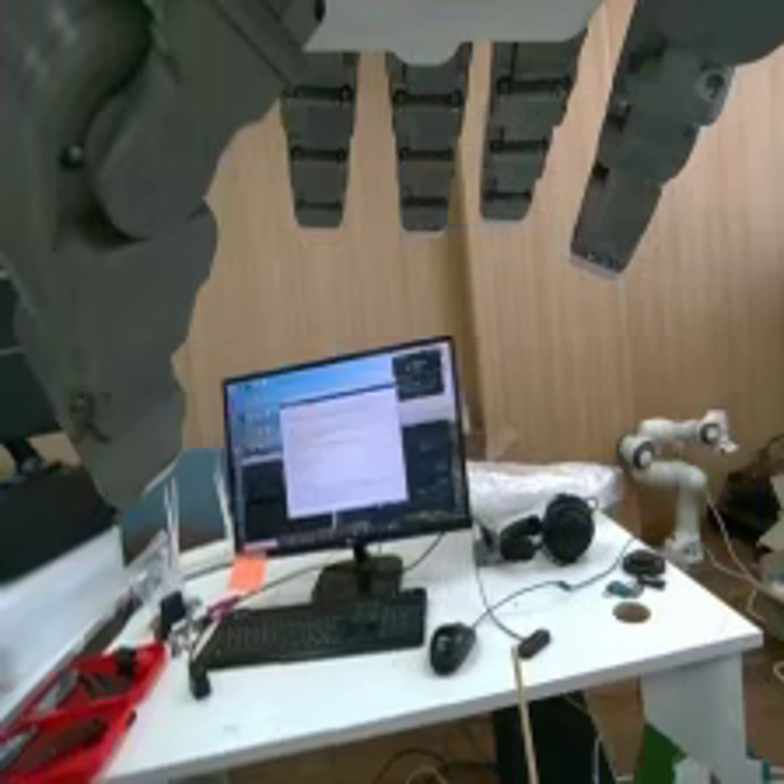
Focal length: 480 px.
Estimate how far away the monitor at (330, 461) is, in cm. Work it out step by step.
Actual size ≈ 53.7 cm
Endpoints: (228, 471), (462, 450)
Apparent size = sqrt((462 - 228)^2 + (471 - 450)^2) = 235 px
Distance from the camera = focal length * actual size / apparent size = 480 * 53.7 / 235 = 109.7 cm
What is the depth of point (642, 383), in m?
2.766
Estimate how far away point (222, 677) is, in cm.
86.5
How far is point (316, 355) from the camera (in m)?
2.766
